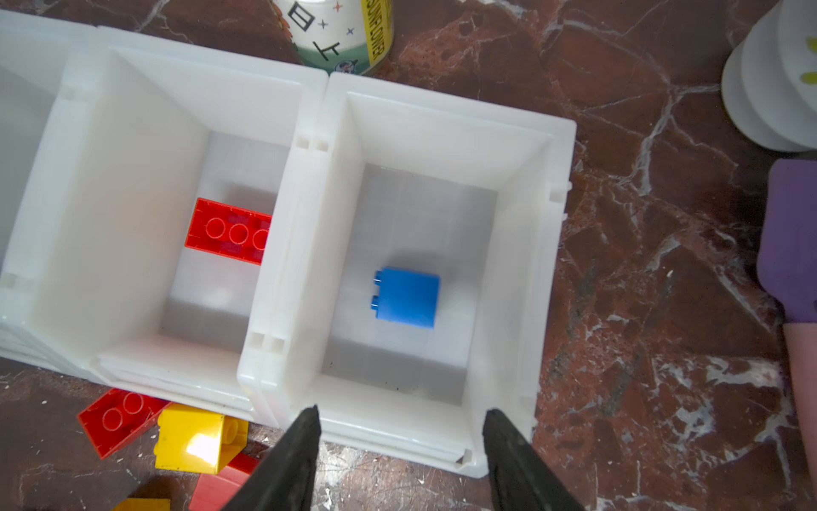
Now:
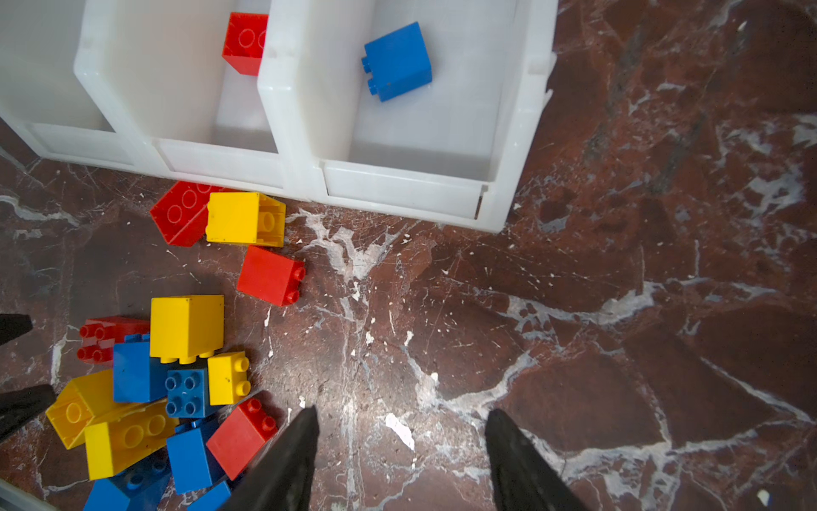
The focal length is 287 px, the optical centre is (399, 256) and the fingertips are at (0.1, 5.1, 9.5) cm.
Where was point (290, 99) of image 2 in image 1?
[275, 391]
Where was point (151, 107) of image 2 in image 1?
[92, 325]
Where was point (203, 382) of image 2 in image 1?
out of view
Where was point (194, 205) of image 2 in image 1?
[139, 410]
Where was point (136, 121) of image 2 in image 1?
[70, 347]
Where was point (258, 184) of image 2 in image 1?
[222, 406]
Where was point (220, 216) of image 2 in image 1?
[173, 440]
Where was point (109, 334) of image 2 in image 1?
out of view
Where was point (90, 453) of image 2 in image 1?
out of view
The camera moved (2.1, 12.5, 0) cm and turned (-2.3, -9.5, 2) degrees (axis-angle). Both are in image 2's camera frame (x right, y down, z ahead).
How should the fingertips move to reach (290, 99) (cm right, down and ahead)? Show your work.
Match in image 1: (275, 391)
Lens distortion: small
Corrected for the turn = (275, 391) rotated by (2.3, 9.5, -2) degrees = (334, 374)
Disparity in y = 374 - 99 = 275 px
Pixels from centre = 374 - 256 = 118 px
Depth = (focal length · move down - pixels from centre · move ahead) / disparity = (287 · 12.5 - 118 · 0) / 275 = (3587.5 - 0) / 275 = 3587.5 / 275 = 13.0 cm
Right of the camera ≈ -5.0 cm
Down from the camera ≈ -6.6 cm
From the fingertips = (right, down, depth) - fingertips = (-5.0, -6.6, 13.0) - (0.1, 5.1, 9.5) = (-5.1, -11.7, 3.5) cm
Between the fingers? no
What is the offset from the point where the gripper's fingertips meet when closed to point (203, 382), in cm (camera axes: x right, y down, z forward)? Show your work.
Match in image 1: out of view, so can't triangulate
Depth by eye ≈ 20.5 cm
Right of the camera ≈ -14.0 cm
Down from the camera ≈ 8.4 cm
From the fingertips = (right, down, depth) - fingertips = (-14.0, 8.4, 20.5) - (0.1, 5.1, 9.5) = (-14.1, 3.3, 11.0) cm
Between the fingers? no
